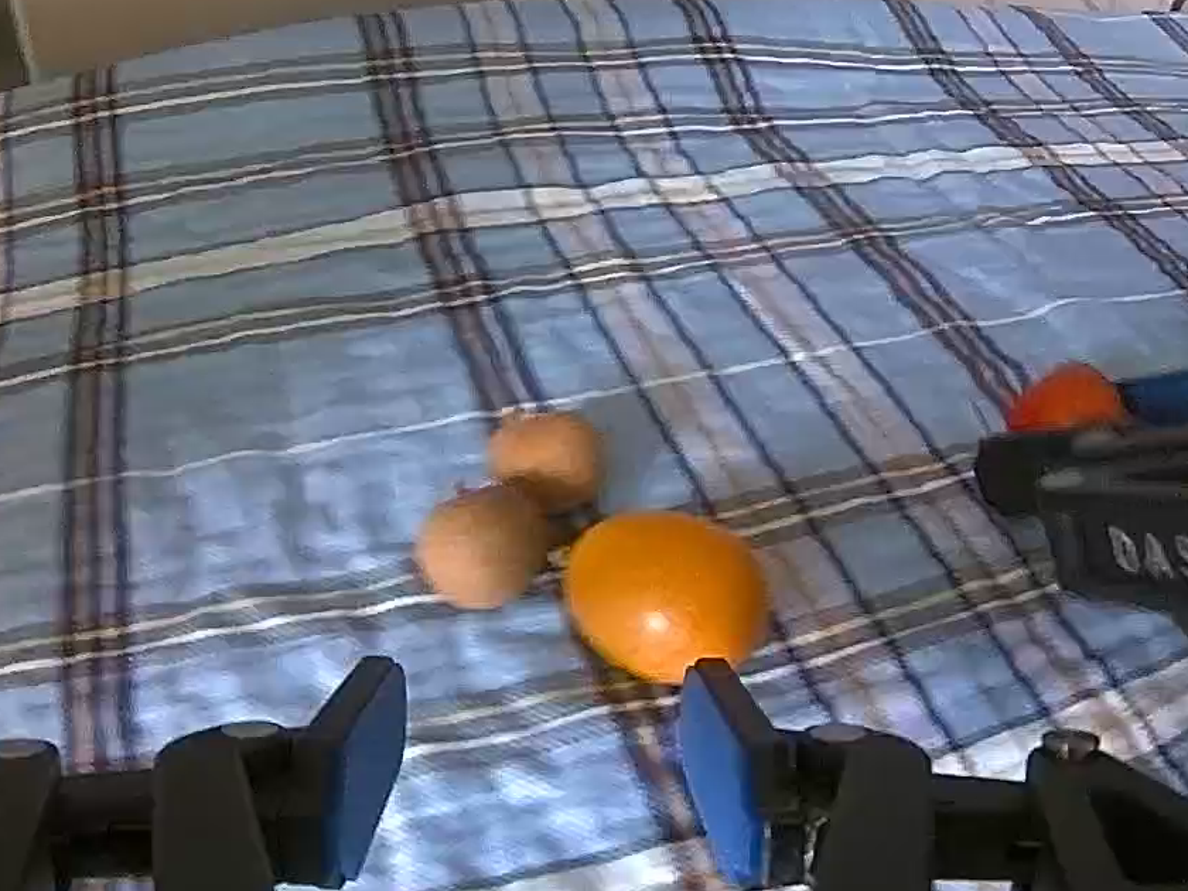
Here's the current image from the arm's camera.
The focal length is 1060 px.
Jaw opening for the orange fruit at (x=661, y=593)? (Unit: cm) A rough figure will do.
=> roughly 4 centimeters
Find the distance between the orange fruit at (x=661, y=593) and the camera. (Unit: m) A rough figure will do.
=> roughly 0.19 meters
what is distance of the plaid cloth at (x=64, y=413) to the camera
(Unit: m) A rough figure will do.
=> roughly 0.26 meters
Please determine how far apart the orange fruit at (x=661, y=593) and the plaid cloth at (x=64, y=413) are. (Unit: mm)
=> roughly 169 millimeters
